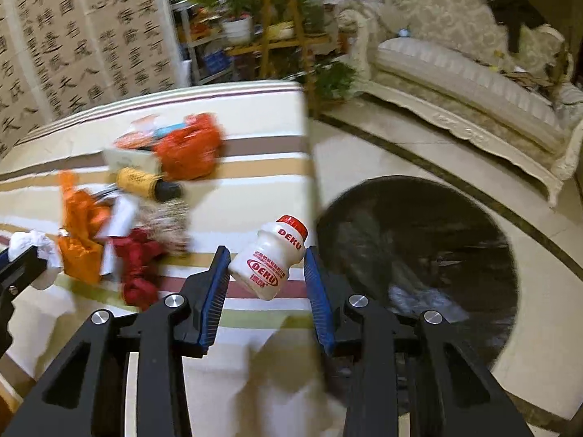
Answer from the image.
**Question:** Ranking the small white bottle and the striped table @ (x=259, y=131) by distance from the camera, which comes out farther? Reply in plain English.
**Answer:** It would be the striped table.

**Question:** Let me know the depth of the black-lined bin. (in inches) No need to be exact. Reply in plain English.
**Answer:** About 12 inches from the camera.

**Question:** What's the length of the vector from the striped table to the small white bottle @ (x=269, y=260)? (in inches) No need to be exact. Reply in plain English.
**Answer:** The distance is about 8 inches.

